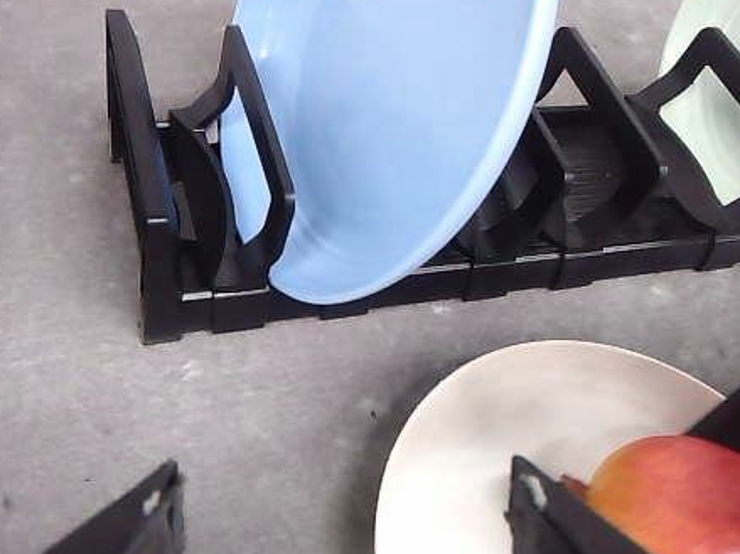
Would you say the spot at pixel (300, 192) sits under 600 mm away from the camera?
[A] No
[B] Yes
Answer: B
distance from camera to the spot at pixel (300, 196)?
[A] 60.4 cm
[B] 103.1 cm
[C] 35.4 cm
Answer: C
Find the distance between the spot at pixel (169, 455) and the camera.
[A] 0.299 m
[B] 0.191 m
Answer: A
